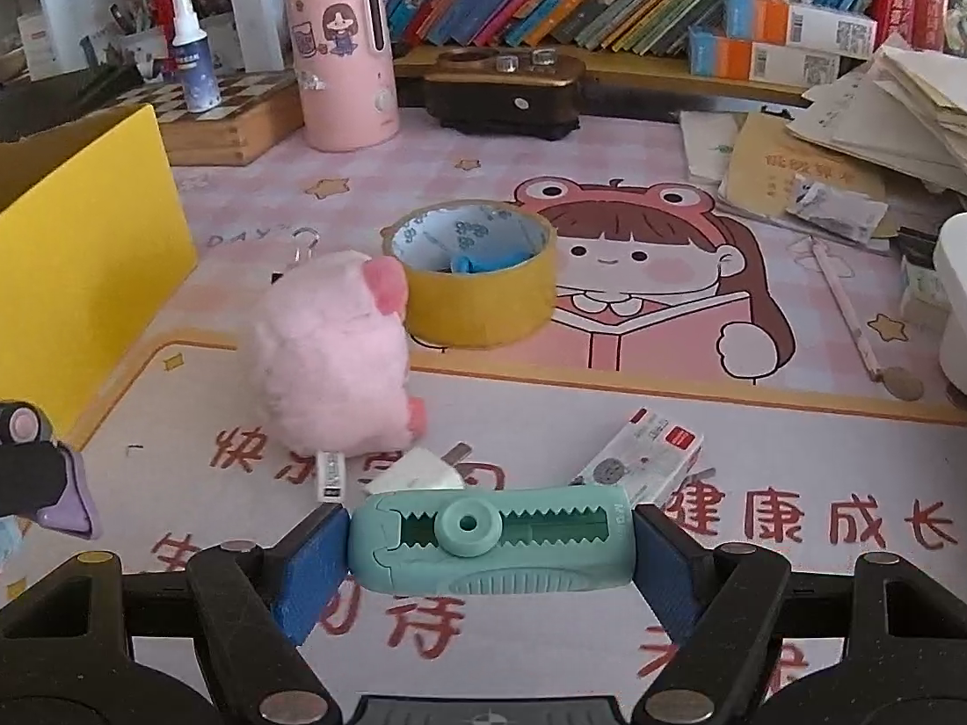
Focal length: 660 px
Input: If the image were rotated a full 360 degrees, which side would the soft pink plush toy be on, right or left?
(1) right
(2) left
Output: 2
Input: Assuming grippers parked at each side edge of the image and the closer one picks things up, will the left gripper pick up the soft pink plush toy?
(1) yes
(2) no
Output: 1
